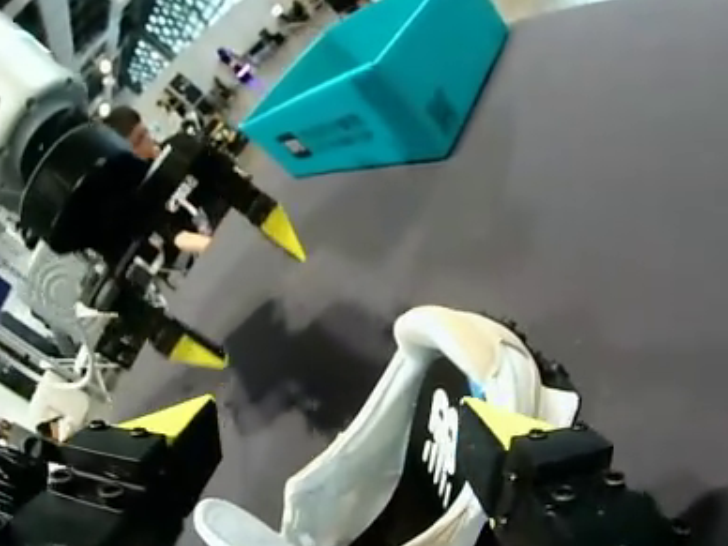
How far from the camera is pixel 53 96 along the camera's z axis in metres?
0.170

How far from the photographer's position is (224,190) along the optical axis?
0.232 meters

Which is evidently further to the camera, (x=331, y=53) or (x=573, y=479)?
(x=331, y=53)

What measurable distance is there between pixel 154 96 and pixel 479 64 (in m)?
7.342

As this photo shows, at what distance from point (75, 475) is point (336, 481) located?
151mm

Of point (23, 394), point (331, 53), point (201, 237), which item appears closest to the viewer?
point (331, 53)

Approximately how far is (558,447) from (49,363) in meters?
4.295

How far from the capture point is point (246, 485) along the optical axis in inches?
13.69

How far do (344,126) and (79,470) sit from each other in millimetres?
477

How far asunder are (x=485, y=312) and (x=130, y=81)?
8155 mm

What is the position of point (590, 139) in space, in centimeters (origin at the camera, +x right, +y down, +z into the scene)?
(21.3, -12.1, 31.1)

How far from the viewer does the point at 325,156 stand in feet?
1.879

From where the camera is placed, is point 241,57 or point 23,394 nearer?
point 23,394

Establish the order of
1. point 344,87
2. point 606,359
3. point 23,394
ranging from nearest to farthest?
point 606,359 → point 344,87 → point 23,394

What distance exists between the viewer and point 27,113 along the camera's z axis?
6.16 inches

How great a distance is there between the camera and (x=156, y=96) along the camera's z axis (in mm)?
5951

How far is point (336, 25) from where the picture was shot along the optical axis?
66.5 centimetres

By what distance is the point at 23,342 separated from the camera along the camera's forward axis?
109.62 inches

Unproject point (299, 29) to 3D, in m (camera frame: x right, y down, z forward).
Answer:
(-1.079, -4.262, 5.905)

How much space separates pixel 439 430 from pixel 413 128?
1.078 feet

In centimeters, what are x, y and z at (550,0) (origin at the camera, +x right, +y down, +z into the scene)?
(134.7, -187.4, 205.5)

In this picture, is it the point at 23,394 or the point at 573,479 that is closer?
the point at 573,479

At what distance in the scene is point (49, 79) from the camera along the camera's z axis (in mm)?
164
